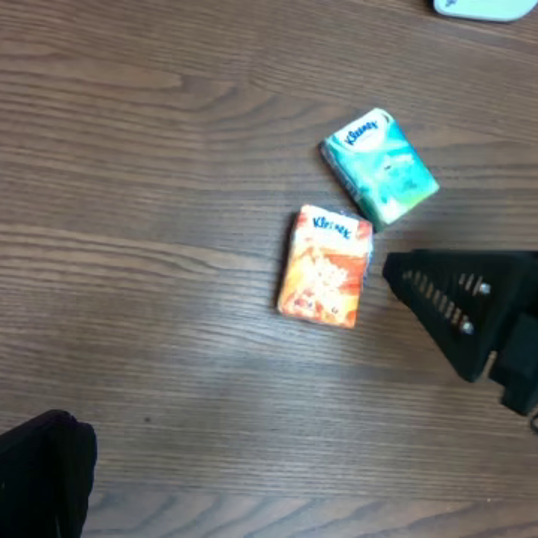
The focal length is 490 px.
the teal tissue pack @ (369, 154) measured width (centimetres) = 5.4
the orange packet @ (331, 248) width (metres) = 0.052
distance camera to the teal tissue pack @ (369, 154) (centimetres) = 33.7
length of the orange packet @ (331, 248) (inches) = 2.9
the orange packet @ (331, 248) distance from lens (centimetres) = 32.0
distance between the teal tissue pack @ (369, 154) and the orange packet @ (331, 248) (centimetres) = 7.4
